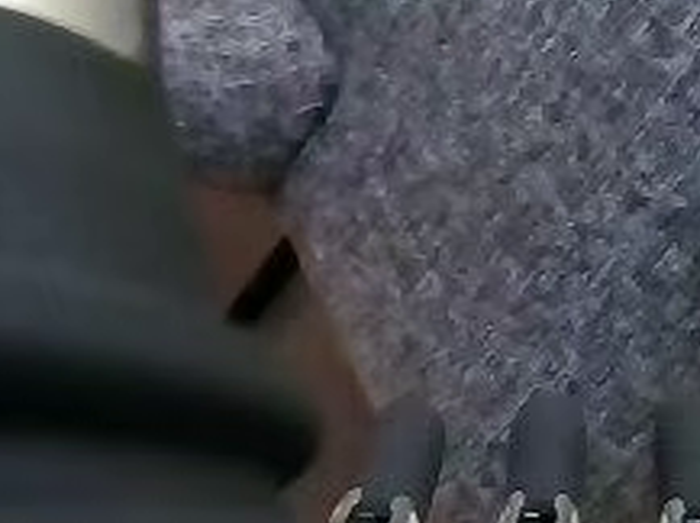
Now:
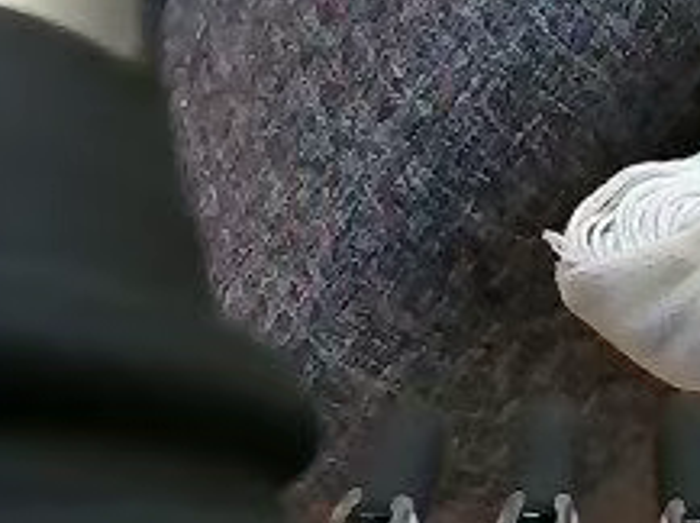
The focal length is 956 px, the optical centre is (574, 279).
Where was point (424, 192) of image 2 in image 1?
[687, 279]
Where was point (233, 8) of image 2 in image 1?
[434, 104]
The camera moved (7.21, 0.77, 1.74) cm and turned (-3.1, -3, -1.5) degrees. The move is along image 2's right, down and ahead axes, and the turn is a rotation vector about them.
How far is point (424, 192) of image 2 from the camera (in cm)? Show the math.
In image 1: (687, 279)
Lens distortion: small
Corrected for the turn = (687, 279) rotated by (3.1, 3, 1.5) degrees = (739, 231)
Parallax in x = 739 − 424 = 315 px
Pixels from centre = 739 − 574 = 165 px
Depth = (focal length × move right − pixels from centre × move ahead) / parallax = (956 × 7.21 − 165 × 1.74) / 315 = (6892.76 − 287.1) / 315 = 6605.66 / 315 = 21.0 cm
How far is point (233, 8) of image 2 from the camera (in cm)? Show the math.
In image 1: (434, 104)
Lens distortion: small
Corrected for the turn = (434, 104) rotated by (3.1, 3, 1.5) degrees = (489, 48)
Parallax in x = 489 − 233 = 256 px
Pixels from centre = 489 − 574 = -85 px
Depth = (focal length × move right − pixels from centre × move ahead) / parallax = (956 × 7.21 − (-85) × 1.74) / 256 = (6892.76 − (-147.9)) / 256 = 7040.66 / 256 = 27.5 cm
